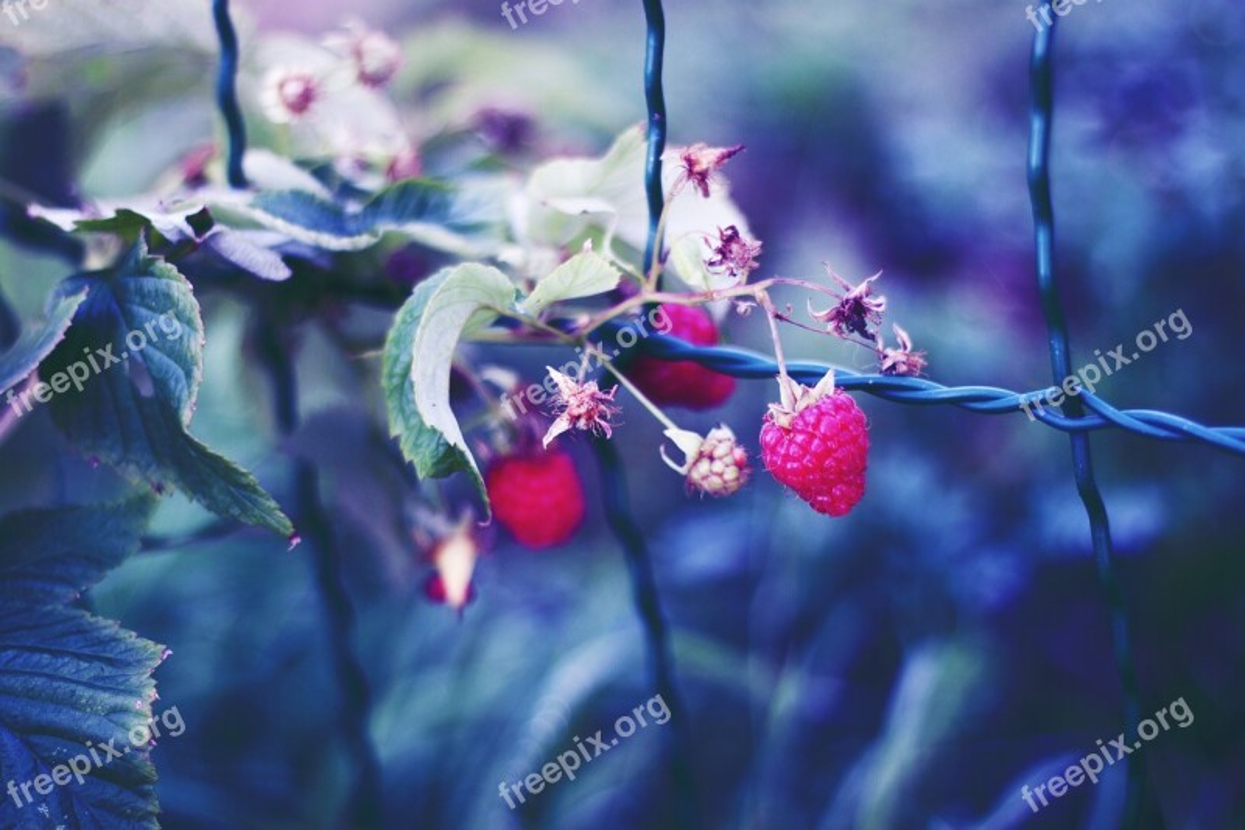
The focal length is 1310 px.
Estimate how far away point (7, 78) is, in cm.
28.0
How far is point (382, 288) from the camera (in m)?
0.265
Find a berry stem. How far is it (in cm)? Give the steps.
Position in the image: (774, 335)
Endpoints: (763, 288), (786, 386)
Span in pixels = √((786 - 763)² + (386 - 288)²) = 101 px
Real span ≈ 1.6 cm
Distance from the camera = focal length · real span / span in pixels = 1310 · 1.6 / 101 = 20.8 cm
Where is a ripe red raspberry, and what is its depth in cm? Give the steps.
Position in the image: (817, 446)
Endpoints: (794, 383), (841, 514)
Span in pixels = √((841 - 794)² + (514 - 383)²) = 139 px
Real span ≈ 2.2 cm
Distance from the camera = focal length · real span / span in pixels = 1310 · 2.2 / 139 = 20.7 cm
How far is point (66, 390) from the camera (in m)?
0.229
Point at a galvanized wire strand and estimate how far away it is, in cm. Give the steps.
Position in the image: (1073, 405)
Endpoints: (1035, 38), (1135, 822)
Span in pixels = √((1135 - 1035)² + (822 - 38)²) = 790 px
Real span ≈ 12.6 cm
Distance from the camera = focal length · real span / span in pixels = 1310 · 12.6 / 790 = 20.9 cm
